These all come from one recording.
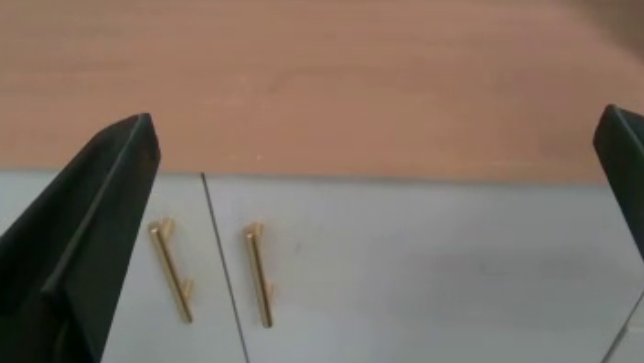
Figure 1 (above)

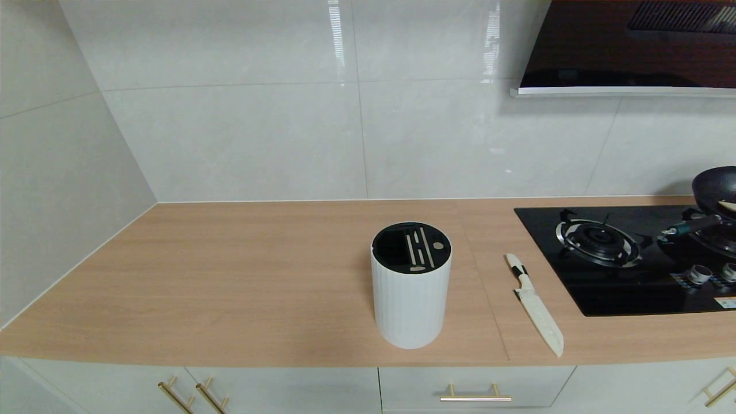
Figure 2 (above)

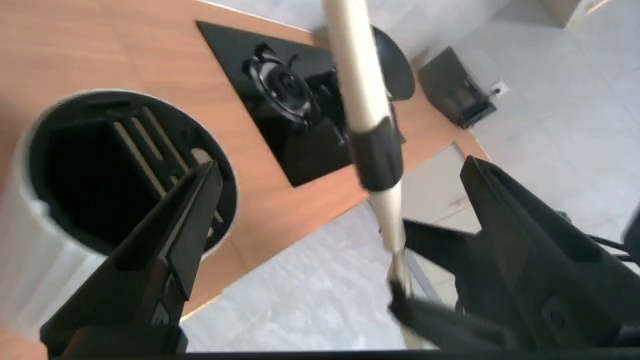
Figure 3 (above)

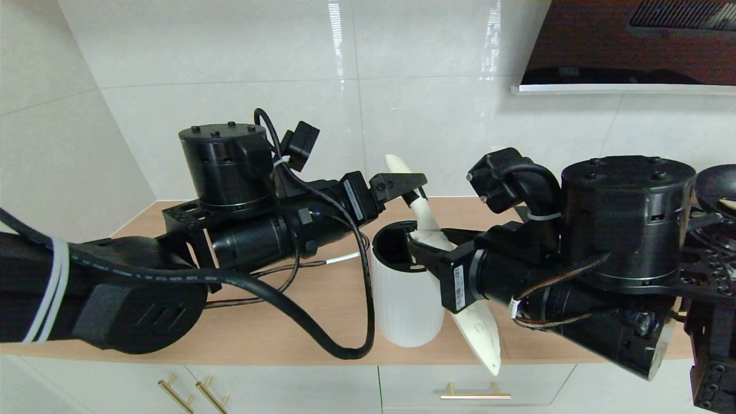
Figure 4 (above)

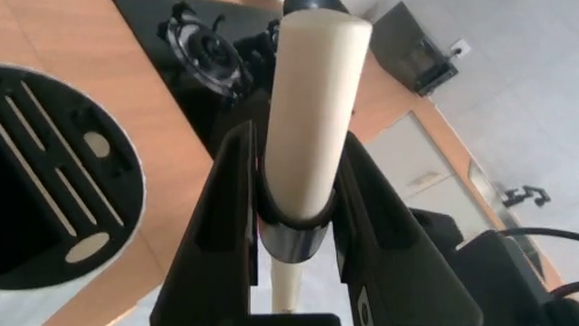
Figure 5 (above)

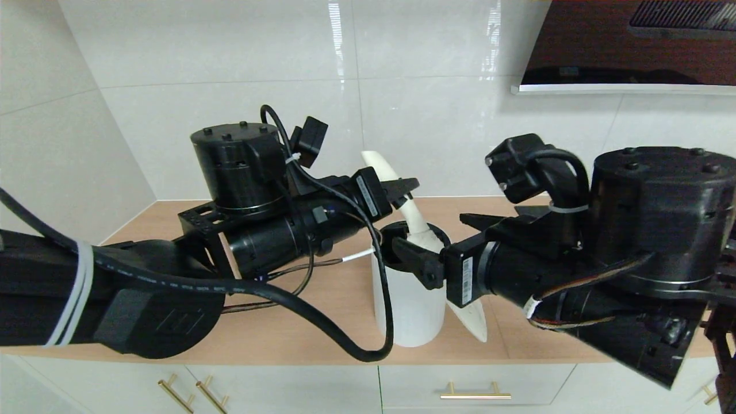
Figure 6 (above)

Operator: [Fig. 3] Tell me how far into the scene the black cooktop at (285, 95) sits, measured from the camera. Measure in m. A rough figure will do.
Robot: ~0.79 m.
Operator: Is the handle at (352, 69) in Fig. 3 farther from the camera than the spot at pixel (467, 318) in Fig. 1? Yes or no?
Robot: No.
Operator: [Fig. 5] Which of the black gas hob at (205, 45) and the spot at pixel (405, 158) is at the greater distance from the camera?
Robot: The spot at pixel (405, 158).
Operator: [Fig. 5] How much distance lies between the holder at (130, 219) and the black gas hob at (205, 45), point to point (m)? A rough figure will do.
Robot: ~0.63 m.
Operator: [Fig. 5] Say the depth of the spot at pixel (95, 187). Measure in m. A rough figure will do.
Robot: ~0.21 m.
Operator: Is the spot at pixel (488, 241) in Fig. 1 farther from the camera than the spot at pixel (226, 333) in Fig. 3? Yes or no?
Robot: No.
